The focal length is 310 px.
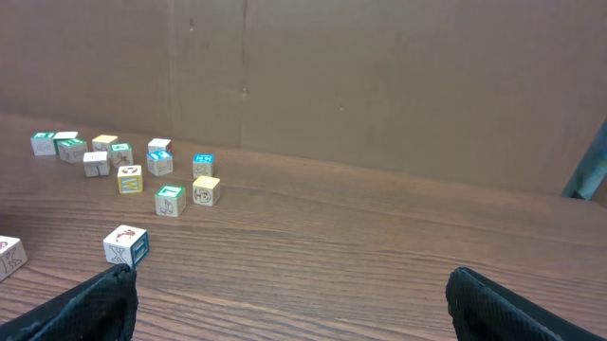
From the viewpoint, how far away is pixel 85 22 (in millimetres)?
573

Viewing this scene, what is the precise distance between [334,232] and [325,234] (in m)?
0.01

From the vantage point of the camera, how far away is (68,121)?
26.26 inches

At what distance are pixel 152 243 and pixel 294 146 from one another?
1.126ft

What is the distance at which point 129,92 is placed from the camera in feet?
2.04

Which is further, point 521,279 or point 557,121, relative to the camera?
point 557,121

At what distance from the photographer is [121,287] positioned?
0.285ft

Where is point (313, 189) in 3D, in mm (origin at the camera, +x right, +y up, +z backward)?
(22, -35, -526)

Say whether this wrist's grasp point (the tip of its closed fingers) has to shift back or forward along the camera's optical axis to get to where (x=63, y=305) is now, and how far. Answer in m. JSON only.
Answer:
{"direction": "back", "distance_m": 0.028}

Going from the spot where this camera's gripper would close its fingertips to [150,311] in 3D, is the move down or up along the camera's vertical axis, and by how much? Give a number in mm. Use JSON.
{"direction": "down", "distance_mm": 97}

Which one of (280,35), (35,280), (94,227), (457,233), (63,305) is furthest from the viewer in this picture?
(280,35)

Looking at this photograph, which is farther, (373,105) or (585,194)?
(585,194)

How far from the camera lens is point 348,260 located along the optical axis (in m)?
0.38

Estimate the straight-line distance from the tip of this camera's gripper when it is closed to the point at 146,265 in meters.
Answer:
0.30

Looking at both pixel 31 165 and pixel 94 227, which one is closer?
pixel 94 227

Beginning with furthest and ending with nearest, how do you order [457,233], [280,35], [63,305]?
[280,35]
[457,233]
[63,305]

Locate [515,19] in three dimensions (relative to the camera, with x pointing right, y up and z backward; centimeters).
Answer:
(35.3, 24.6, -50.0)

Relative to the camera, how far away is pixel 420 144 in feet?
1.99

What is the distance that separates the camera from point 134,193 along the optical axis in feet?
1.47

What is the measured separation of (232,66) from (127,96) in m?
0.24

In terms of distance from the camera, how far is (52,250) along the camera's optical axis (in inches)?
13.12

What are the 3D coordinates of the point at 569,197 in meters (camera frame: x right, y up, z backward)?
(0.554, -0.058, -0.627)

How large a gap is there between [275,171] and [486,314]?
19.75 inches

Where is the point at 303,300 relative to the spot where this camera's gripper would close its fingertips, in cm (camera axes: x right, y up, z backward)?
(0.4, -10.0, -22.0)

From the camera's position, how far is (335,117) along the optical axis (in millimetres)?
597

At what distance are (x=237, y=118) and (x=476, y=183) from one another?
0.51 metres

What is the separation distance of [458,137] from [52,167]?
0.71 metres
